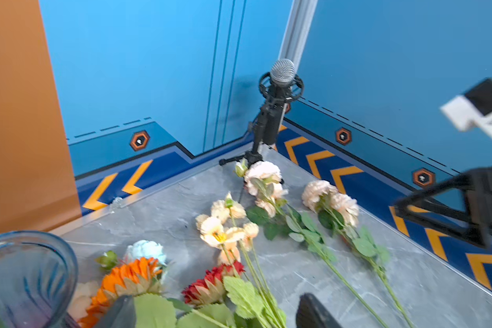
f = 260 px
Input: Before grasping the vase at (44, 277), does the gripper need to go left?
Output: yes
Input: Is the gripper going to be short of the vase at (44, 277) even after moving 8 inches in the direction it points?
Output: no
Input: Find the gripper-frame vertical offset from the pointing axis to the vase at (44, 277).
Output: down: 3.7 inches
